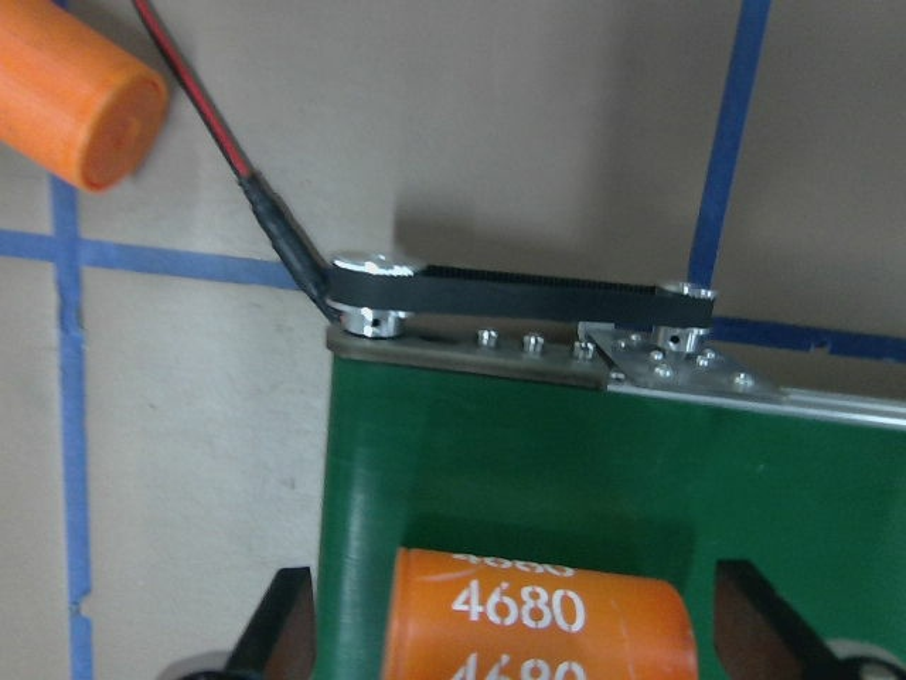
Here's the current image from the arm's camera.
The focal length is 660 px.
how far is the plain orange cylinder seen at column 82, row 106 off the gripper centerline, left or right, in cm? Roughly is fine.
left by 12 centimeters
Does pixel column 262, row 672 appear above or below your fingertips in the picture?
below
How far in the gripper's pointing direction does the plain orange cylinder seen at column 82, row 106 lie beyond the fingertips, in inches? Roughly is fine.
about 2 inches
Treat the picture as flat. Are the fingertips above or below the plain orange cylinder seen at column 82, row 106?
below
